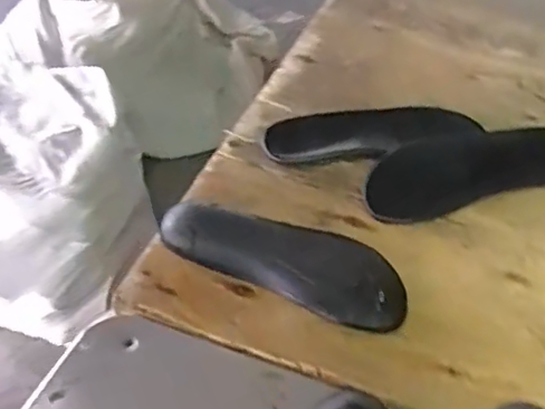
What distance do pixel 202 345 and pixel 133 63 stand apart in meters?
1.484

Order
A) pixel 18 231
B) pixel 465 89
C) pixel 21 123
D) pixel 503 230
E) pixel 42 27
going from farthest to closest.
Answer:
pixel 42 27 > pixel 21 123 > pixel 18 231 > pixel 465 89 > pixel 503 230

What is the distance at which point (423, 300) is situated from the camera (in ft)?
2.063

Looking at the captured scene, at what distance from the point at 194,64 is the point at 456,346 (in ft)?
5.167

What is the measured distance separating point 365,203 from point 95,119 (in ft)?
3.079

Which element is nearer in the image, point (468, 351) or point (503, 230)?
point (468, 351)

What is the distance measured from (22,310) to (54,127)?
1.316 ft

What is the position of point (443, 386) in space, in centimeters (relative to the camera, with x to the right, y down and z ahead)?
(15.7, 16.6, 57.2)

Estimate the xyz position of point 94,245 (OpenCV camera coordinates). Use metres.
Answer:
(-0.360, 0.083, 1.347)

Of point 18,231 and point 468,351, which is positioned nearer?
point 468,351

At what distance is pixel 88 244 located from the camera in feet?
4.387

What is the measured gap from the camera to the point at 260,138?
802 mm

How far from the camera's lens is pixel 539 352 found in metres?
0.593

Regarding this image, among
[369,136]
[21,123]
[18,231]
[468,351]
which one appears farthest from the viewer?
[21,123]

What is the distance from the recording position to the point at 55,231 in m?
1.320

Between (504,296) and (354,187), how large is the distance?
0.677ft

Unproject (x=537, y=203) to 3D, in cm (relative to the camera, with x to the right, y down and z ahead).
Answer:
(30.5, -0.1, 70.7)

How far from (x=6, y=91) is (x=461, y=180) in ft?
4.105

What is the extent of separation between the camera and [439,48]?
932 millimetres

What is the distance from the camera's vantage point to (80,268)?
1.354m

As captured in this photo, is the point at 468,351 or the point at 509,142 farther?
the point at 509,142

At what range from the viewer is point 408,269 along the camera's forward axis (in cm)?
65.6

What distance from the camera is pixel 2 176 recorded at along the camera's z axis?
4.455 ft
